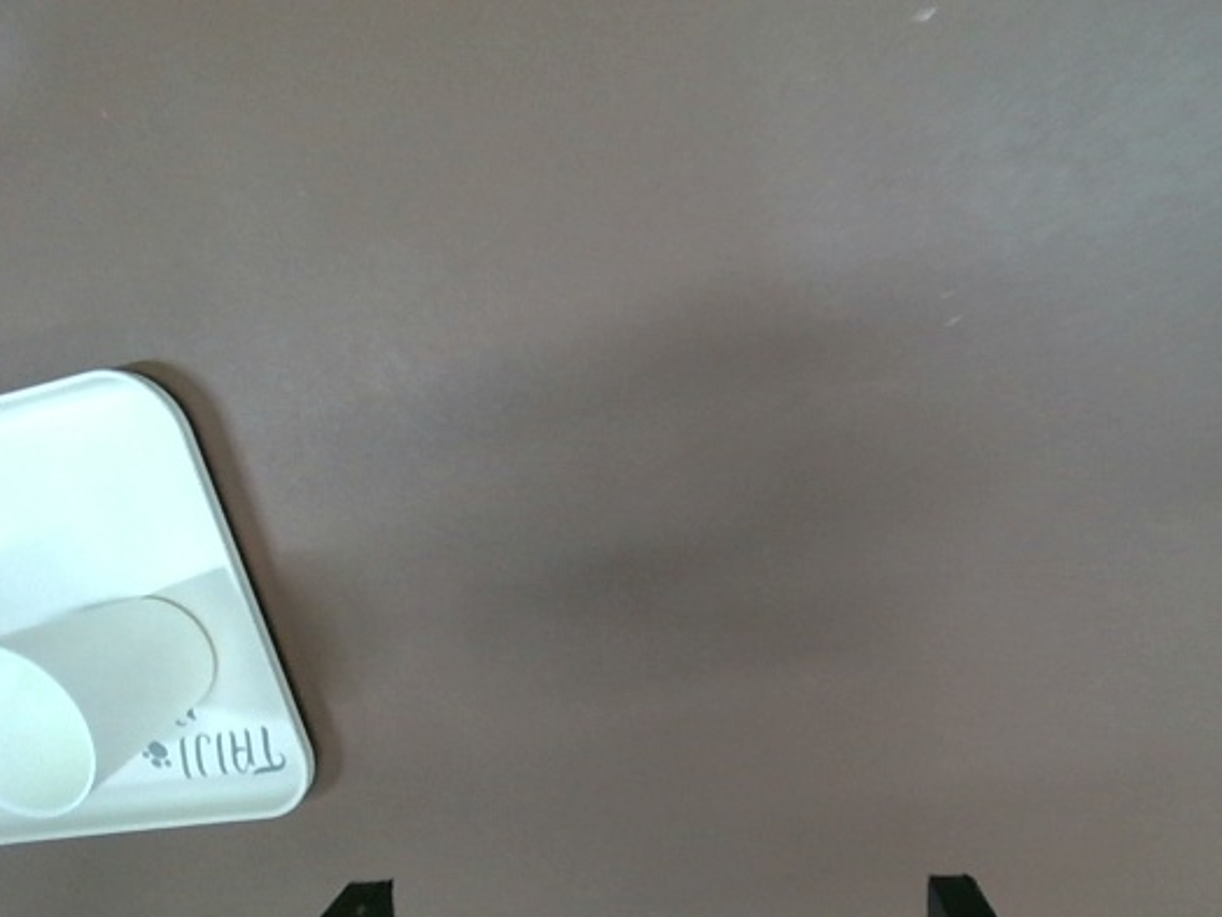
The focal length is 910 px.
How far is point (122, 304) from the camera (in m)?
0.38
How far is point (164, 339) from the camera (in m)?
0.39
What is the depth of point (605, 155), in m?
0.33
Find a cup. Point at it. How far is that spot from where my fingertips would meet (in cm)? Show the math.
Where the fingertips would meet: pixel (661, 892), depth ≈ 16.4 cm
Cup: pixel (71, 694), depth ≈ 34.8 cm
Forward = object depth - fingertip depth = 34.8 - 16.4 = 18.4 cm
Right of the fingertips ≈ -24.2 cm
Down from the fingertips ≈ -0.9 cm
Total distance = sqrt(forward^2 + right^2 + down^2) = sqrt(18.4^2 + (-24.2)^2 + (-0.9)^2) = 30.4 cm
